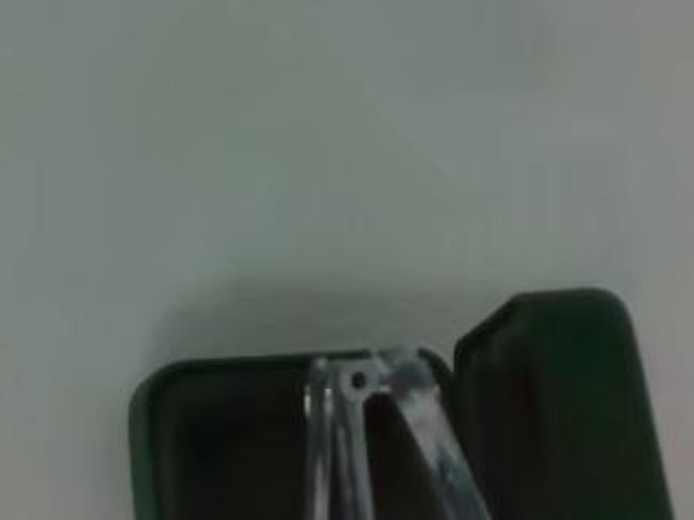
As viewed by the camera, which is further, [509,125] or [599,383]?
[509,125]

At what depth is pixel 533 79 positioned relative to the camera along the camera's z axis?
310mm

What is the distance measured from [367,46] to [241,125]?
0.122 feet

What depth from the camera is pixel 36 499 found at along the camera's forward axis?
24.5cm

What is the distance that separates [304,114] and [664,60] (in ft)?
0.315

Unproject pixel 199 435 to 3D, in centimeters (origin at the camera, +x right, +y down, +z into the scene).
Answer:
(-2.7, 3.2, 24.4)

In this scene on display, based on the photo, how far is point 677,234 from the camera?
31.4 cm

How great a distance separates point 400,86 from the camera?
0.296m

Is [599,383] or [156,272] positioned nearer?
[599,383]

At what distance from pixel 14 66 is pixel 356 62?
0.076 metres

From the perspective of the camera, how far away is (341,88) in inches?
11.43

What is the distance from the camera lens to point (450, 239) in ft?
0.959

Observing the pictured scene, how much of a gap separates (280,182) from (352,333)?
35 millimetres

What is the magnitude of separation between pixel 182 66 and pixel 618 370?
4.47 inches

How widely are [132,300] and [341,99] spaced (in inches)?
2.63

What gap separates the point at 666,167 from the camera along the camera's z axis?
0.318 metres

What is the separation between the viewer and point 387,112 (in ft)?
0.962

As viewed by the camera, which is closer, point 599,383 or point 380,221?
point 599,383

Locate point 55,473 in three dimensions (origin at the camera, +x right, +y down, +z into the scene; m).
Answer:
(-0.055, 0.040, 0.247)

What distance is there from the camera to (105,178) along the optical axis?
0.867ft

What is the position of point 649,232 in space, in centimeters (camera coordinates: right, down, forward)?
(6.9, -0.6, 31.1)
